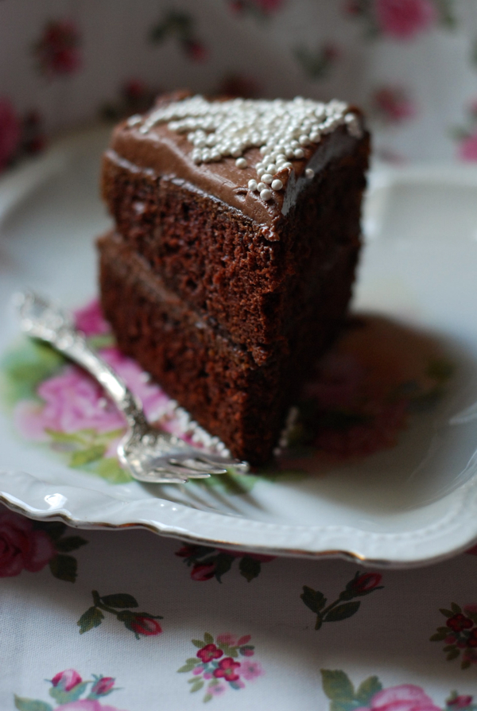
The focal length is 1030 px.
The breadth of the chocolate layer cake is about 0.074 m.
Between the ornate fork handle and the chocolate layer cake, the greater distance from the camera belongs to the ornate fork handle.
